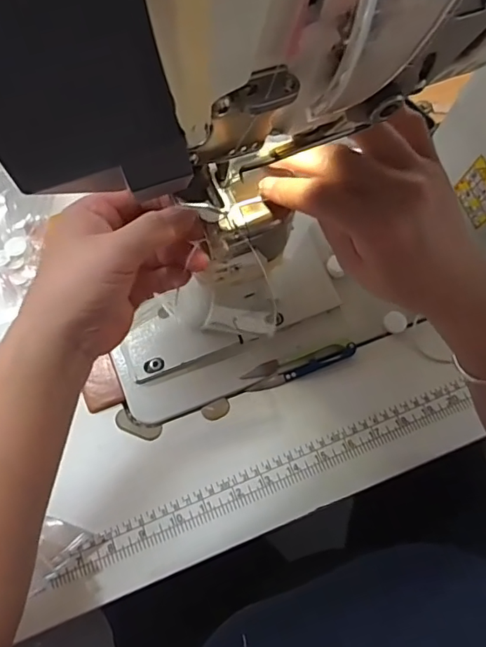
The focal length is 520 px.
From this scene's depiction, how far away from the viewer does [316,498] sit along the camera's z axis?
41.8 centimetres

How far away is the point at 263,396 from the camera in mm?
452

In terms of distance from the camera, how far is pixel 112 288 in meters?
0.272

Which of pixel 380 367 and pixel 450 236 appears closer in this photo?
pixel 450 236

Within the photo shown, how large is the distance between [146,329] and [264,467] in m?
0.156

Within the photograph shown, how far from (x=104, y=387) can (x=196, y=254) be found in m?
0.202

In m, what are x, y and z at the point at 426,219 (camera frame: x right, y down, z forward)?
(0.094, -0.054, 0.265)

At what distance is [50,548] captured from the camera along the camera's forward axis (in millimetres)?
397

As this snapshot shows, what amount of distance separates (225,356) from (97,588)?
0.683 ft

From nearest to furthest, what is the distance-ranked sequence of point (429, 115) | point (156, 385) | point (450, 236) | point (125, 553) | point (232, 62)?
1. point (232, 62)
2. point (450, 236)
3. point (125, 553)
4. point (156, 385)
5. point (429, 115)

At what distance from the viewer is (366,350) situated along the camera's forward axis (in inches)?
18.26

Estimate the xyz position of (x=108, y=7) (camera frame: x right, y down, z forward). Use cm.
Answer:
(-3.3, -7.7, 12.6)

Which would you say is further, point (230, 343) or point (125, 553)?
point (230, 343)

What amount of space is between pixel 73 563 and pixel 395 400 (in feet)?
0.964

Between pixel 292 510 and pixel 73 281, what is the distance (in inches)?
10.32

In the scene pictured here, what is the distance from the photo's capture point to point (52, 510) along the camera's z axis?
0.409m

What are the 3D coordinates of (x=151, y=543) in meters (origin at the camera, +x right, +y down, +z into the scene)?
(-0.072, 0.175, 0.409)

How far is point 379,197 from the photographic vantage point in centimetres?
26.2

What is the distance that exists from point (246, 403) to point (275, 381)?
0.033m

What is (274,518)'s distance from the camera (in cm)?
41.5

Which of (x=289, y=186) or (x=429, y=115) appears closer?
(x=289, y=186)

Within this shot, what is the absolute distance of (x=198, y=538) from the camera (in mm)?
411

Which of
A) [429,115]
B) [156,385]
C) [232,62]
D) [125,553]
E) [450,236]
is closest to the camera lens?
[232,62]
